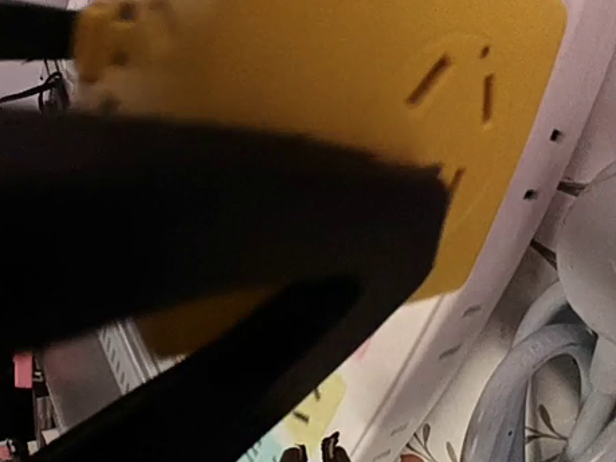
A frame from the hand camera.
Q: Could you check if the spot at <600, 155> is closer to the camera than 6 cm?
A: no
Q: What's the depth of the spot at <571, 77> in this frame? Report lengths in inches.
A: about 2.9 in
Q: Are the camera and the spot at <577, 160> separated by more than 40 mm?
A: yes
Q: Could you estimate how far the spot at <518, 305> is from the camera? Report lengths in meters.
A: about 0.117 m
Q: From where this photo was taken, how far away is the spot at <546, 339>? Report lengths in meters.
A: about 0.089 m
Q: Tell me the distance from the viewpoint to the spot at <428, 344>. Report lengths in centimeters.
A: about 9.8 cm
